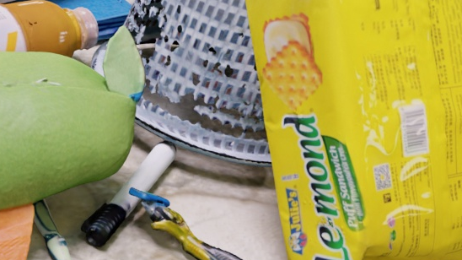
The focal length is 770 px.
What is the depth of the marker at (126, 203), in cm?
55.7
